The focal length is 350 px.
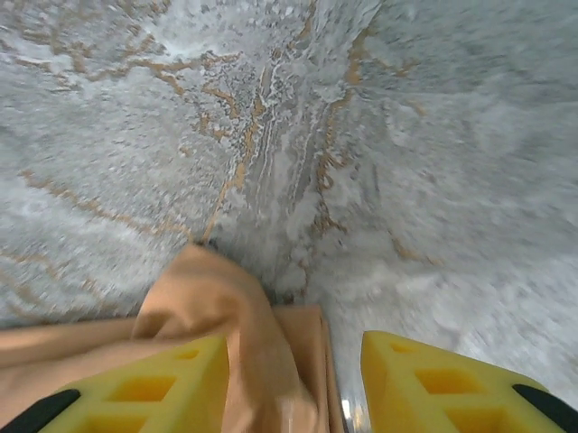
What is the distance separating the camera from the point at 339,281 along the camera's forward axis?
12.0cm

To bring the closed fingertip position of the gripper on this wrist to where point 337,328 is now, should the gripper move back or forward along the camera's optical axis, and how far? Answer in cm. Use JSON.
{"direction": "forward", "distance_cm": 2.9}

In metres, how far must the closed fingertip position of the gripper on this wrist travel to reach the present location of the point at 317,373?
0.033

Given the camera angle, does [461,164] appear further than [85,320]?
No

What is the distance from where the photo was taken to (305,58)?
4.48 inches

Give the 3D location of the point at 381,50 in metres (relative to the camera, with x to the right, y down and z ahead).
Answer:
(0.029, -0.053, 0.111)

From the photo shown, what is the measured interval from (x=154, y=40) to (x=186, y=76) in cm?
1.7

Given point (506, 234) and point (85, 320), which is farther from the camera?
point (85, 320)

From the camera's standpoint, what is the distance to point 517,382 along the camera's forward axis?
0.064 metres

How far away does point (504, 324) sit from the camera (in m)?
0.115

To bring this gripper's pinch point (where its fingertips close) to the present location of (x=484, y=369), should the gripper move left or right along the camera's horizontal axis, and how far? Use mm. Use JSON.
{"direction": "right", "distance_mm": 37}

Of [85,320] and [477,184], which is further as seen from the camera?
[85,320]

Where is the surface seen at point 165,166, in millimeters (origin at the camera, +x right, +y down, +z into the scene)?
(-44, -18, 123)

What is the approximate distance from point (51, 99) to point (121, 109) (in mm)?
27

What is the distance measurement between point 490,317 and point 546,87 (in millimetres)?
75

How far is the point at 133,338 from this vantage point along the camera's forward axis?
0.416 ft

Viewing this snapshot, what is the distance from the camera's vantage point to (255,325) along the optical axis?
113 mm

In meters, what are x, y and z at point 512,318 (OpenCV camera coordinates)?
(0.073, 0.034, 0.115)

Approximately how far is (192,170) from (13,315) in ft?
0.307

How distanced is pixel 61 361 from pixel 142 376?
8.3cm

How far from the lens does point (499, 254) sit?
0.371 ft

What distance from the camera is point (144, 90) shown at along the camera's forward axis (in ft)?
0.398

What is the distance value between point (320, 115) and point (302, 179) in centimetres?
2.2

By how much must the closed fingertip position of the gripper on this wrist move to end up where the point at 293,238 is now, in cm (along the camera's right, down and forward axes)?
(0.0, -2.8, 2.7)

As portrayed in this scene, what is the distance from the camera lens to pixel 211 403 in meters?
0.078
